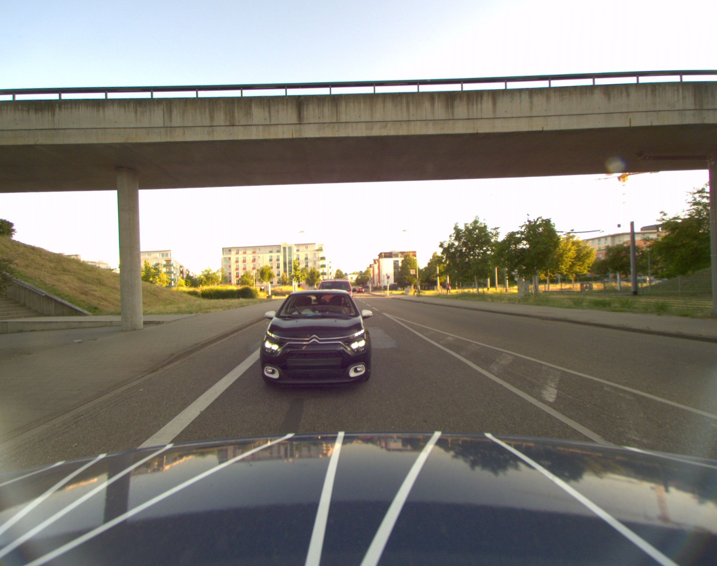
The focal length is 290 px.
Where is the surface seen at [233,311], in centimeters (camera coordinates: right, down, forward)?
(-769, 177, 1705)

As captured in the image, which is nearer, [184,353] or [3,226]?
[184,353]

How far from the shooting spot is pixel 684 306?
1718 centimetres

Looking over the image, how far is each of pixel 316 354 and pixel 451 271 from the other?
2982 cm

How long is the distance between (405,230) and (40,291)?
33.0 metres

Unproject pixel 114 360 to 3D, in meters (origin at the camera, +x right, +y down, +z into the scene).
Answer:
(-5.40, 1.71, 5.95)

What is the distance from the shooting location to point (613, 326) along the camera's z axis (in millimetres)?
10502

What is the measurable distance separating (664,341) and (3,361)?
16673 millimetres

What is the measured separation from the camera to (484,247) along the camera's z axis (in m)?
26.7

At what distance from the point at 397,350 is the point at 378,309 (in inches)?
481

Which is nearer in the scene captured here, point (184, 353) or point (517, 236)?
point (184, 353)

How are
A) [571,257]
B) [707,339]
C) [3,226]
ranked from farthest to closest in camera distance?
1. [571,257]
2. [3,226]
3. [707,339]

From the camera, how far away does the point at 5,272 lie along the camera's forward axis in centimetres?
843

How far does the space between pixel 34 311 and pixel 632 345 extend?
24.0m

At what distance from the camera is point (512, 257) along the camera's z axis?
21.0 metres

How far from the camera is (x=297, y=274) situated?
43.6 meters

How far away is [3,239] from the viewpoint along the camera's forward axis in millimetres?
18227

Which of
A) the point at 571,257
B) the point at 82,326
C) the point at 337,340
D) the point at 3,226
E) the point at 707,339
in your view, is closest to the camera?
the point at 337,340

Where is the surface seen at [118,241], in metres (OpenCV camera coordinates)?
(-8.02, -1.37, 9.06)

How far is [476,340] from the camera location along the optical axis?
8.41m

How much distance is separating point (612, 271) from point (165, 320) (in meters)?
39.1

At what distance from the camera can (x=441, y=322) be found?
1245 cm

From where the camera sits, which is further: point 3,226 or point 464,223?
point 464,223
